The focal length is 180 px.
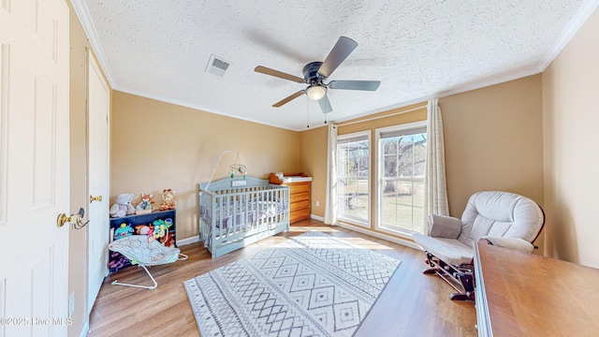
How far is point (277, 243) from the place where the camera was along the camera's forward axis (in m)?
2.90

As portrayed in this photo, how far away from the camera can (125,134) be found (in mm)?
2365

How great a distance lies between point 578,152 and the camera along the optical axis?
136 cm

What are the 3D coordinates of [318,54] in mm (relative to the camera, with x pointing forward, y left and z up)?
(1637, -172, 1017)

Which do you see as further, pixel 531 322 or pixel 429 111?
pixel 429 111

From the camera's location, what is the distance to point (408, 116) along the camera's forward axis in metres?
2.81

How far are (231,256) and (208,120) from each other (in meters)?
2.19

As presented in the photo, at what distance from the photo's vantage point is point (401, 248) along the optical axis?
108 inches

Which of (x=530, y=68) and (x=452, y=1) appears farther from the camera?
(x=530, y=68)

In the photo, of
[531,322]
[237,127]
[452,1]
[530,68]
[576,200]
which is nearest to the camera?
[531,322]

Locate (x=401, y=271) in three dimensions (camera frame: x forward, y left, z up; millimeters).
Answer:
(2166, -1213, -1213)

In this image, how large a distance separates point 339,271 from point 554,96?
2.67 metres

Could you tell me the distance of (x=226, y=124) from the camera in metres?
3.34

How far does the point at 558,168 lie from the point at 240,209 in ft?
11.4

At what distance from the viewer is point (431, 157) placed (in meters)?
2.49

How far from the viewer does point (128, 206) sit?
2.25 meters

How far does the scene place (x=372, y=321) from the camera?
1480 mm

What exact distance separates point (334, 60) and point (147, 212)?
2774 millimetres

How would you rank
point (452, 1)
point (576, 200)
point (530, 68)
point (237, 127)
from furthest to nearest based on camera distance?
point (237, 127), point (530, 68), point (576, 200), point (452, 1)

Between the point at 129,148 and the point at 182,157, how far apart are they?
0.62 meters

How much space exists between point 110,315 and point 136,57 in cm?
225

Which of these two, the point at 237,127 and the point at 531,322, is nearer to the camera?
the point at 531,322

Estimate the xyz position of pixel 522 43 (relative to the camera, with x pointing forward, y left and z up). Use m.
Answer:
(1.50, -1.83, 1.03)
